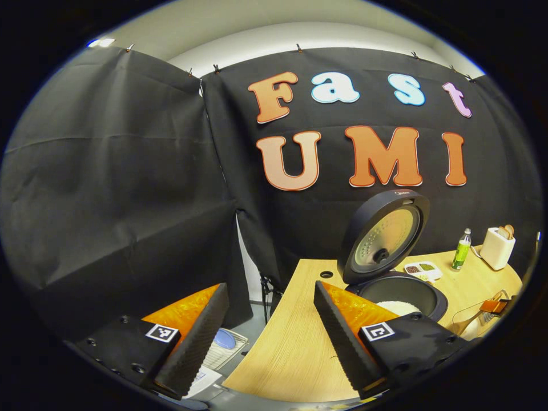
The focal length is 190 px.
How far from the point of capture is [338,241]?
862mm

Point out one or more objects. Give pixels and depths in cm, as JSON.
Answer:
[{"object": "dark pot", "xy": [398, 294], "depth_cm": 34.7}]

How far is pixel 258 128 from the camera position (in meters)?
0.88

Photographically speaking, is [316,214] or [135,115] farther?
[316,214]

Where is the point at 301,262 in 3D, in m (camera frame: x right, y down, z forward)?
(0.143, 0.332, 0.883)

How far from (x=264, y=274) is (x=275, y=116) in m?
1.10

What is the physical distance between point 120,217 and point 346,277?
0.64m

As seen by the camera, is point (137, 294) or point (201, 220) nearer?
point (137, 294)

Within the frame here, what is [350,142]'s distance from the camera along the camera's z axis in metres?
0.73

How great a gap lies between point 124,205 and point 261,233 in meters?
0.80

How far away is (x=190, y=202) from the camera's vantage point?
716mm

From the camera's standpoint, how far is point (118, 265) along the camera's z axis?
35.3 centimetres

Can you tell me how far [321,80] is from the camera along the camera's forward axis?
692 mm

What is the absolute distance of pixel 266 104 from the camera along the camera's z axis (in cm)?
82.9

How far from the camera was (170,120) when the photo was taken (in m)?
0.65

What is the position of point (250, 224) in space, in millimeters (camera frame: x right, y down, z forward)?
(-137, 125, 1073)

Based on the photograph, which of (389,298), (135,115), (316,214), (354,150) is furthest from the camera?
(316,214)

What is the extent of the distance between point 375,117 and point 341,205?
19.91 inches
